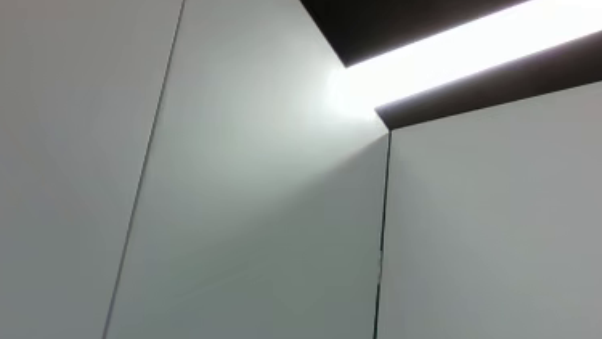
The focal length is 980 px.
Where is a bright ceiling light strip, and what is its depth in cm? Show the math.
Position in the image: (490, 31)
Opposite edges: (511, 7), (528, 56)
Size in pixels = sqrt((528 - 511)^2 + (56 - 7)^2) = 52 px
Physical size ≈ 16.2 cm
Distance from the camera = focal length * physical size / size in pixels = 980 * 16.2 / 52 = 305.3 cm
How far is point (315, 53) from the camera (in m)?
1.095
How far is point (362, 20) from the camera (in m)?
3.579
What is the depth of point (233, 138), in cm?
90.6
